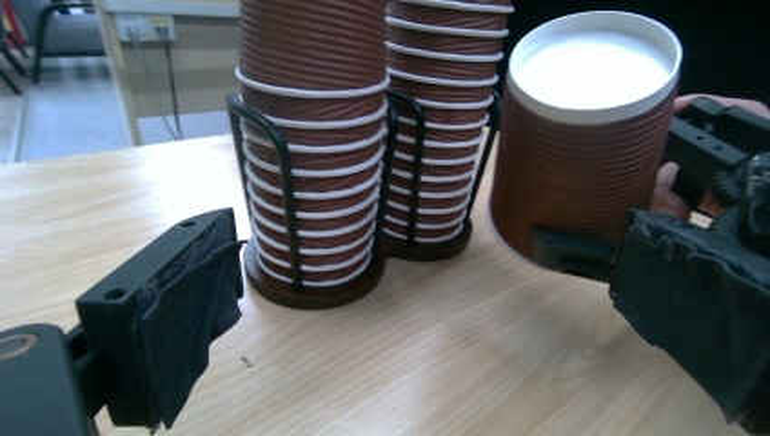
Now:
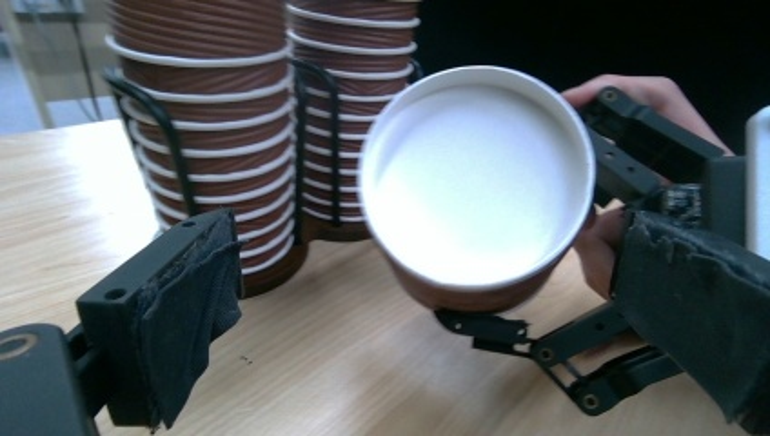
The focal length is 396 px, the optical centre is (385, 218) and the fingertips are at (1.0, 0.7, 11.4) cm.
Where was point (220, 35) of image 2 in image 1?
[334, 70]
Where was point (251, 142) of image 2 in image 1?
[348, 164]
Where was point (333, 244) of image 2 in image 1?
[407, 262]
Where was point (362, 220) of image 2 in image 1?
[435, 241]
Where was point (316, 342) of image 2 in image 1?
[394, 355]
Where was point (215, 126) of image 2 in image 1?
[320, 149]
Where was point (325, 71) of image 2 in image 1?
[414, 101]
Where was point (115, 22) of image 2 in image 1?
[245, 58]
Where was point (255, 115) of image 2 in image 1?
[354, 140]
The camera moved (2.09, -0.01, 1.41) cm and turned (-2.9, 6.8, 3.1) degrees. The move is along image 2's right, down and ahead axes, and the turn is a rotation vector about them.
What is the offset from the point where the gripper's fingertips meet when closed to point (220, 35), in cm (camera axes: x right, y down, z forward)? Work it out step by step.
Match in image 1: (334, 70)
Lens distortion: small
Corrected for the turn = (334, 70) rotated by (2.9, -6.8, -3.1) degrees = (275, 47)
Shift in x = 275 - 220 = 55 px
Pixels from centre = 275 - 385 = -110 px
Depth = (focal length * move right - pixels from centre * move ahead) / shift = (396 * 2.09 - (-110) * 1.41) / 55 = (827.64 - (-155.1)) / 55 = 982.74 / 55 = 17.9 cm
Right of the camera = (x - centre x) * depth / focal length = (220 - 385) * 17.9 / 396 = -7.5 cm
Down from the camera = (y - centre y) * depth / focal length = (35 - 218) * 17.9 / 396 = -8.3 cm
Offset = (right, down, depth) - fingertips = (-7.5, -8.3, 17.9) - (1.0, 0.7, 11.4) = (-8.5, -9.0, 6.5) cm
Between the fingers? no
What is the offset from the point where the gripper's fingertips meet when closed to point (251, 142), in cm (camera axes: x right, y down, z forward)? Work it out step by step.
Match in image 1: (348, 164)
Lens distortion: small
Corrected for the turn = (348, 164) rotated by (2.9, -6.8, -3.1) degrees = (296, 146)
Shift in x = 296 - 251 = 45 px
Pixels from centre = 296 - 385 = -89 px
Depth = (focal length * move right - pixels from centre * move ahead) / shift = (396 * 2.09 - (-89) * 1.41) / 45 = (827.64 - (-125.49)) / 45 = 953.13 / 45 = 21.2 cm
Right of the camera = (x - centre x) * depth / focal length = (251 - 385) * 21.2 / 396 = -7.2 cm
Down from the camera = (y - centre y) * depth / focal length = (142 - 218) * 21.2 / 396 = -4.1 cm
Offset = (right, down, depth) - fingertips = (-7.2, -4.1, 21.2) - (1.0, 0.7, 11.4) = (-8.2, -4.8, 9.8) cm
Between the fingers? no
